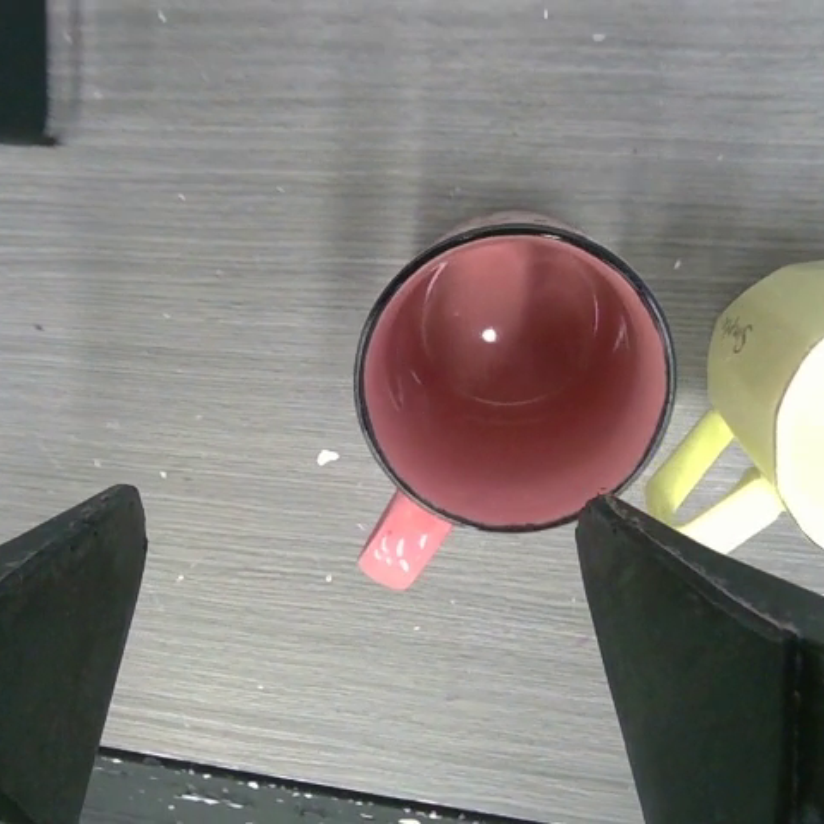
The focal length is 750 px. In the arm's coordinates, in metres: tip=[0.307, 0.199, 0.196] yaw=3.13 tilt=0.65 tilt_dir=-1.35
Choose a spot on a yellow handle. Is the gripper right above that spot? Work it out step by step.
Yellow handle: at (744, 514)
Spot straight below the gripper: (415, 406)
Gap right in the image ~ 0.099 m
Gap up in the image ~ -0.027 m
Image right, in the arm's axes = (cos(yaw), sin(yaw)) = (cos(3.13), sin(3.13)) = (-1.000, 0.012)
Image up, in the arm's axes = (-sin(yaw), cos(yaw)) = (-0.012, -1.000)
Move = gap right * image right + gap up * image up = 0.099 * (-1.000, 0.012) + (-0.027) * (-0.012, -1.000) = (-0.099, 0.028) m
Target = tip + move = (0.307, 0.199) + (-0.099, 0.028) = (0.208, 0.227) m
Length of the move = sqrt((-0.099)**2 + 0.028**2) = 0.103 m
Lined up (within 0.02 m)? 0.103 >= 0.02, so no
